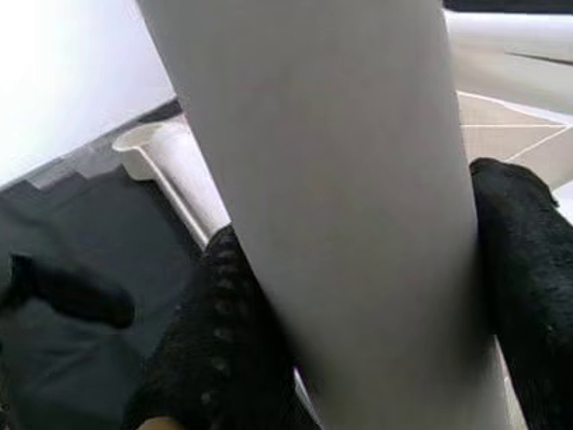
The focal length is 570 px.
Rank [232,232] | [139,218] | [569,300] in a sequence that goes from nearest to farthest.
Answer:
[569,300]
[232,232]
[139,218]

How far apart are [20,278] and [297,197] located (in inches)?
9.64

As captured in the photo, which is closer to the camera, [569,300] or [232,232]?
[569,300]

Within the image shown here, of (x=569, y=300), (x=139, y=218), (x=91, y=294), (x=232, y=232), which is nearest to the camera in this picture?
(x=569, y=300)

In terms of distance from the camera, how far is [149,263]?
0.412 metres

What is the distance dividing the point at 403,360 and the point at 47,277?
231 mm

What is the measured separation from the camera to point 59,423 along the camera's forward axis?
282 mm

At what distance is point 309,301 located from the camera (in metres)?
0.072

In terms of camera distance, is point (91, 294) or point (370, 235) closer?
point (370, 235)

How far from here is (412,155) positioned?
0.208ft

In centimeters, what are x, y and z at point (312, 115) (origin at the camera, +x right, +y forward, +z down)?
(0.3, 6.0, -1.0)

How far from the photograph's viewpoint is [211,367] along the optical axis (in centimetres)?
6.5

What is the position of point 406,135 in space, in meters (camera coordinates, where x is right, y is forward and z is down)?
(0.013, 0.063, -0.009)

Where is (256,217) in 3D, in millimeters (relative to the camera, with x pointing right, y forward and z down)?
(-4, 69, 0)

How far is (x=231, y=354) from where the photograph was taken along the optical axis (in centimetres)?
6.7

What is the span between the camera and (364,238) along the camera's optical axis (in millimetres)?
66

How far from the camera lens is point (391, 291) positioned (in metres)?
0.069

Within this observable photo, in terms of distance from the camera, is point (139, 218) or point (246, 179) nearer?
point (246, 179)

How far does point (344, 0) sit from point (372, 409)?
0.185 ft

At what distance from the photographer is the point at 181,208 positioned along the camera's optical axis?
16.52 inches

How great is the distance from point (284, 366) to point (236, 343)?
12mm

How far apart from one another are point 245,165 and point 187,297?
0.074 ft
